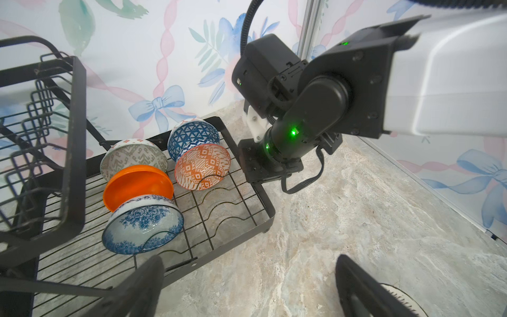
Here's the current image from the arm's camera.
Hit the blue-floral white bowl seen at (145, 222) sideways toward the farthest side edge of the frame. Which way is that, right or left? right
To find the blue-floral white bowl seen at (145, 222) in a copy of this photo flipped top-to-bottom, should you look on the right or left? left
